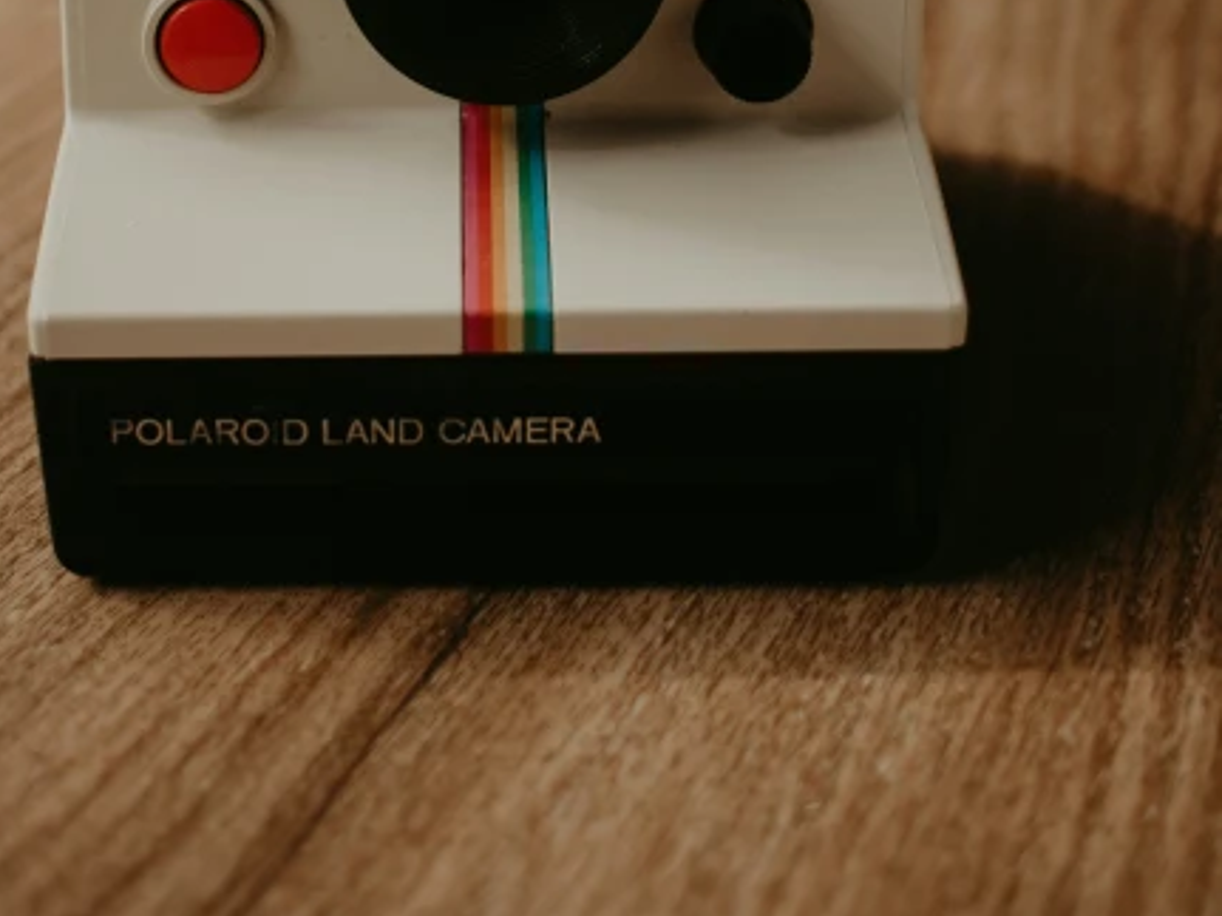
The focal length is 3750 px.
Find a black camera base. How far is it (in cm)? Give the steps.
Pixel: (491, 472)
Edge pixels: (49, 472), (942, 472)
Apparent size = 942 - 49 = 893 px
Actual size ≈ 9.3 cm
Depth = focal length · actual size / apparent size = 3750 · 9.3 / 893 = 39.1 cm
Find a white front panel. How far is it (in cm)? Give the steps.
Pixel: (398, 236)
Edge pixels: (49, 236), (942, 236)
Apparent size = 942 - 49 = 893 px
Actual size ≈ 9.4 cm
Depth = focal length · actual size / apparent size = 3750 · 9.4 / 893 = 39.5 cm
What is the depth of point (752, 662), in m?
0.385
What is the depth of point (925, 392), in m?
0.387
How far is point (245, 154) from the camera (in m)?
0.410
